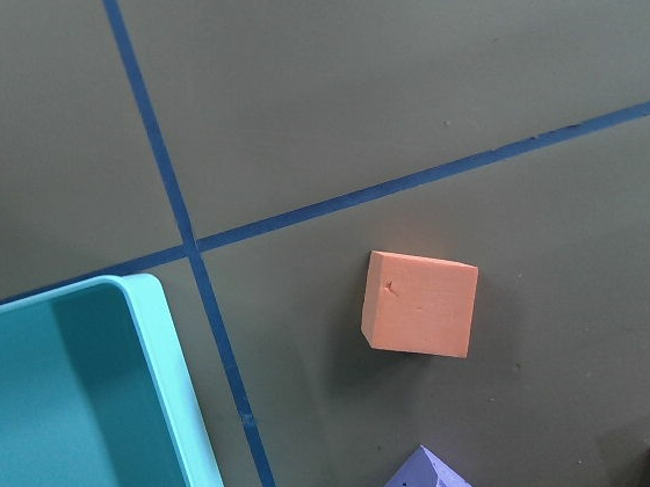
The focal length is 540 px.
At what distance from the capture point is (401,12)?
39.4 cm

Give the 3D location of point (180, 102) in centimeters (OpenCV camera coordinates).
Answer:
(-10.4, -10.1, 38.5)

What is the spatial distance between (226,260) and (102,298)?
0.308 feet

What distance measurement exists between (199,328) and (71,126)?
0.171m

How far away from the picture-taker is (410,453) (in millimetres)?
414

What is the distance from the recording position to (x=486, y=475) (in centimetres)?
41.9

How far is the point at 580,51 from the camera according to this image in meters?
0.406

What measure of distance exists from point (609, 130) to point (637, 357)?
0.176 meters

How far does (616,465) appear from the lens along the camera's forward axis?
0.427m

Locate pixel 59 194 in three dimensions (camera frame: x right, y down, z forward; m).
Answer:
(-0.190, -0.035, 0.382)

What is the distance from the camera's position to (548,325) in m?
0.416

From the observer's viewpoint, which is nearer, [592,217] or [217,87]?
[217,87]

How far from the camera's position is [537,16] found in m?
0.402

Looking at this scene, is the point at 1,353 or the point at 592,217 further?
the point at 592,217

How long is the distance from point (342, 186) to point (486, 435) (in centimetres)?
22.0

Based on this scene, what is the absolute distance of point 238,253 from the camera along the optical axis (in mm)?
395

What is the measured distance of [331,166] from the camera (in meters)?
0.397

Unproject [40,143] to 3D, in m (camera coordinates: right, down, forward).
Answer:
(-0.203, -0.072, 0.379)

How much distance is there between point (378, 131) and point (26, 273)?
0.904 ft

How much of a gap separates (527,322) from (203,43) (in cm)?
31.7
